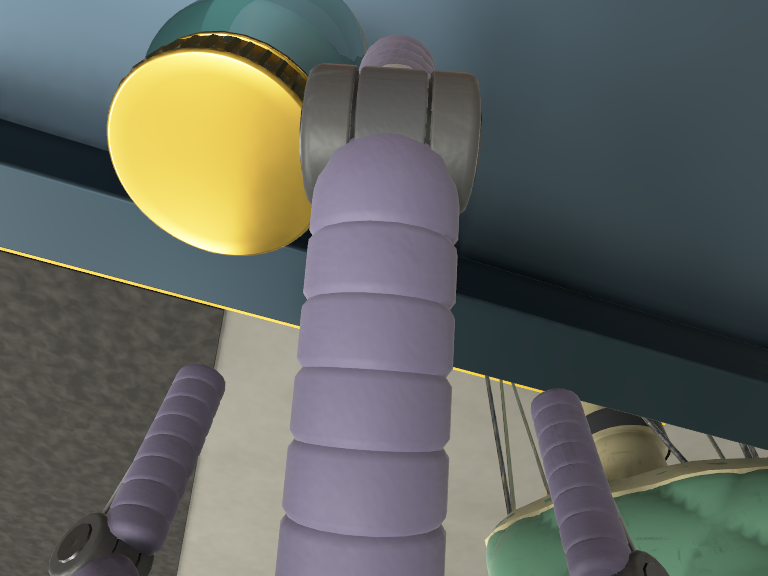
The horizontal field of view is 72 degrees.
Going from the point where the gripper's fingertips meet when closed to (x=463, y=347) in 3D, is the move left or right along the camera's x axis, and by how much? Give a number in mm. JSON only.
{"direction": "right", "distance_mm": 35}

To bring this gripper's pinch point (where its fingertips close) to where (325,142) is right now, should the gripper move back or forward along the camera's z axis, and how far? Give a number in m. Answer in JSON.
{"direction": "back", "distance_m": 0.086}

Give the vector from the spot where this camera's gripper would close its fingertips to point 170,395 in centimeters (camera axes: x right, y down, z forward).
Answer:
(-5.6, 2.3, 0.5)

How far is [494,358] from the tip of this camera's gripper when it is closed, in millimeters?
113

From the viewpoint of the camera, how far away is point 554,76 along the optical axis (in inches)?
7.34

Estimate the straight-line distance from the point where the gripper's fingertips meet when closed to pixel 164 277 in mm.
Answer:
118

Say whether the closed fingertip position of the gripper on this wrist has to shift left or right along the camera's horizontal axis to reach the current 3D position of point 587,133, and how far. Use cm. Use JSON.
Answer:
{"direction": "right", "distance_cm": 7.7}

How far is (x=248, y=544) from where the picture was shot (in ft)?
7.478

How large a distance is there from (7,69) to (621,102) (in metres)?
0.225

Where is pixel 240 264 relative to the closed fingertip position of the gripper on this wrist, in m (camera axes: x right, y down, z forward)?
(-0.056, -0.015, 0.073)

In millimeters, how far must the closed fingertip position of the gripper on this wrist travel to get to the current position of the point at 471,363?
112

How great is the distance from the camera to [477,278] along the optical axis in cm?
22.4

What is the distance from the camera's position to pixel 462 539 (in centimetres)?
217.3

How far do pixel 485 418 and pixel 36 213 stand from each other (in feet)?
5.346

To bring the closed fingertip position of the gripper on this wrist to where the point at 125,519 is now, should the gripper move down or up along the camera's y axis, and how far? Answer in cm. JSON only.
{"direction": "down", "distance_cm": 4.3}

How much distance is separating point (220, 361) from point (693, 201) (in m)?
1.526

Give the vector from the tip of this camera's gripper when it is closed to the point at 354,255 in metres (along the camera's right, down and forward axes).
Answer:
(-0.002, -0.008, -0.091)

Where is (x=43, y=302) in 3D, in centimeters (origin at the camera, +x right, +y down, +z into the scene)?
(-94.3, 4.0, 145.5)

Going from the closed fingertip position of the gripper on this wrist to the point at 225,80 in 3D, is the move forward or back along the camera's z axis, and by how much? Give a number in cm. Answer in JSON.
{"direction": "back", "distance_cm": 2.4}

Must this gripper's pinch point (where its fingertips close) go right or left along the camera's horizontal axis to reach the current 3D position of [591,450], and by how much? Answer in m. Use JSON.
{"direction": "right", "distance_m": 0.052}
